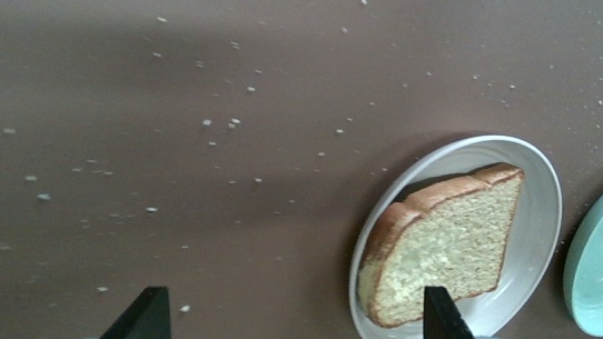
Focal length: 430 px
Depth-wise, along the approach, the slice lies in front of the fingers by 13.8 cm.
